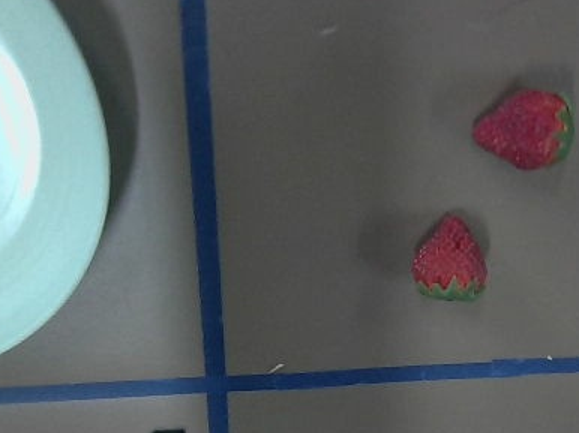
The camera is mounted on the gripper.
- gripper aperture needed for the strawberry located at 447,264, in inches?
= 1.2
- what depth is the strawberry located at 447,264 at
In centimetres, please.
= 29.3
